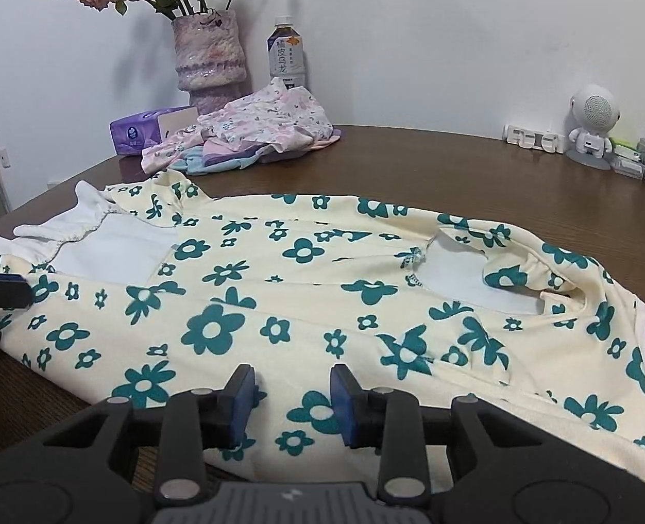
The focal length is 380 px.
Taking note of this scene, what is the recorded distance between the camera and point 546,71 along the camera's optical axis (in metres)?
0.509

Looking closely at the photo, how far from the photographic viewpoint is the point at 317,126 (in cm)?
54.3

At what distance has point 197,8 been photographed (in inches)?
22.66

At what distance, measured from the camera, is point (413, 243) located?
264 millimetres

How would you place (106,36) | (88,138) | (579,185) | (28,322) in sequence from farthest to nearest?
(88,138), (106,36), (579,185), (28,322)

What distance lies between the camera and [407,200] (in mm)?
358

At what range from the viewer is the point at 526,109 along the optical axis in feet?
1.832

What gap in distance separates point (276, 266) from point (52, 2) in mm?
1224

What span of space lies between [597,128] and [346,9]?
46.9 centimetres

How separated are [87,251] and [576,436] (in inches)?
14.34

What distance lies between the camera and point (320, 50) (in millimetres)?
640

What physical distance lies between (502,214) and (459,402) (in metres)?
0.285

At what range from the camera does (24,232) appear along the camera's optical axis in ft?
1.105

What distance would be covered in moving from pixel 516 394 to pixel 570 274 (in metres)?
0.097

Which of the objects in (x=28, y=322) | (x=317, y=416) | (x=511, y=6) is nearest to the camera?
(x=317, y=416)

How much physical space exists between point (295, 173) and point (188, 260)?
0.671 ft

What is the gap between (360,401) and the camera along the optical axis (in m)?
0.096

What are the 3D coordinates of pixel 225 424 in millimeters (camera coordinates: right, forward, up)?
(-23, 83, -38)

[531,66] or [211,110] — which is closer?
[531,66]

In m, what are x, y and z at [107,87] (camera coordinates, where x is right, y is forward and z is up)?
(-0.570, 0.849, 0.484)

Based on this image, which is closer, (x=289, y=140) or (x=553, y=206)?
(x=553, y=206)

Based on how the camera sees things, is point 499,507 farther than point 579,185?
No

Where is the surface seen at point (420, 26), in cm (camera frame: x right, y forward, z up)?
(17.5, 55.6, 40.5)
